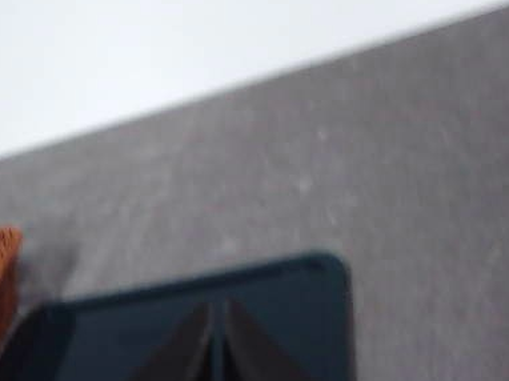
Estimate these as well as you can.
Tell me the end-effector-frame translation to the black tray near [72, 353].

left: 104mm, down: 211mm and forward: 259mm

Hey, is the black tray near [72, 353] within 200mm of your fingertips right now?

nope

